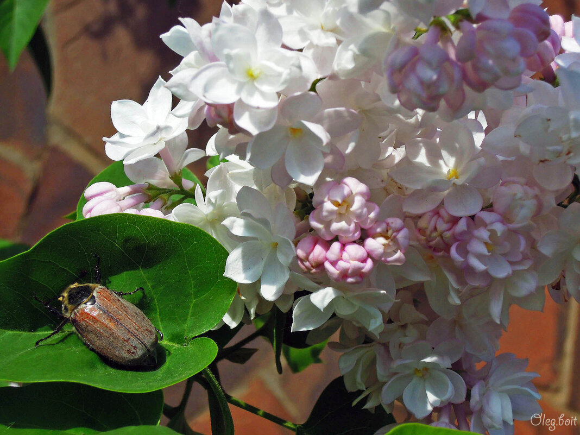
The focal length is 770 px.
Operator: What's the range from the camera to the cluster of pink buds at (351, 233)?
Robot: 6.1 inches.
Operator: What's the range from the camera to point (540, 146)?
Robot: 6.0 inches.
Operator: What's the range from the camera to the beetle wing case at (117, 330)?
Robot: 6.7 inches.
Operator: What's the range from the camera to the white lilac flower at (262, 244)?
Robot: 6.6 inches.
